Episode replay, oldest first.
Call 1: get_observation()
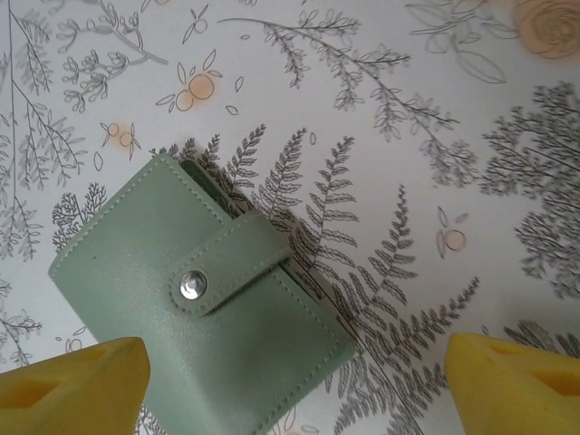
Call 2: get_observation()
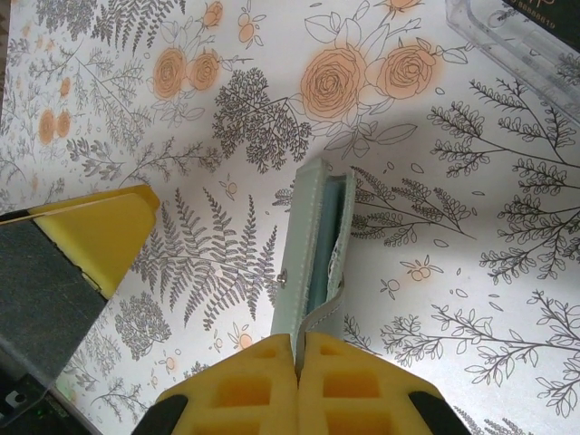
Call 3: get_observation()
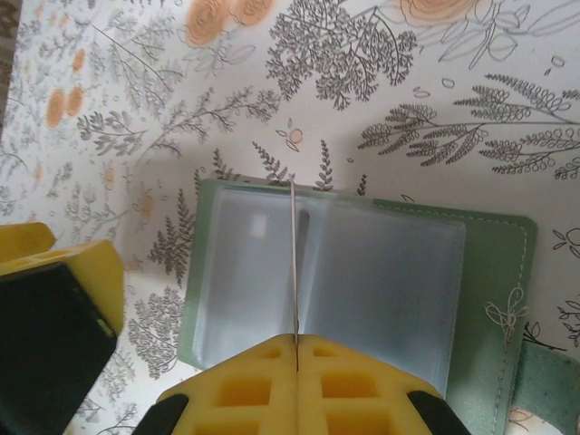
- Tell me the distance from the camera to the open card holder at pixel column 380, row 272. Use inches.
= 6
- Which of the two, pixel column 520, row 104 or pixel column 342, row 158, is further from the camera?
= pixel column 342, row 158
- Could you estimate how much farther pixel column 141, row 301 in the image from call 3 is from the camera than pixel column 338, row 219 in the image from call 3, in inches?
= 3
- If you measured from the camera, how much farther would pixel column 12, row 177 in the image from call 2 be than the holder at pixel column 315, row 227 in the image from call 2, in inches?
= 12
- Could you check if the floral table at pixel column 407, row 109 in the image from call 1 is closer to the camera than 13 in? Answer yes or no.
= yes
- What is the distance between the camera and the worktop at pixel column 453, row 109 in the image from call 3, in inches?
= 5
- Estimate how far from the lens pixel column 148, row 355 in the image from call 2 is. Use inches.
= 11
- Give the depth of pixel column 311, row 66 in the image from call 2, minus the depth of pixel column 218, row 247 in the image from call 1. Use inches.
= 3
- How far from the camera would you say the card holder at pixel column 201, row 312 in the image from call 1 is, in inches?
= 5
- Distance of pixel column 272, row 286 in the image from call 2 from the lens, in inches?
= 8
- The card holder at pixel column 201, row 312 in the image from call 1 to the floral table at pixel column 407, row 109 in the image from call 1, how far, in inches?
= 4
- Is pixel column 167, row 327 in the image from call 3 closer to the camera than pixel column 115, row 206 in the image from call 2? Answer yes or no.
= no
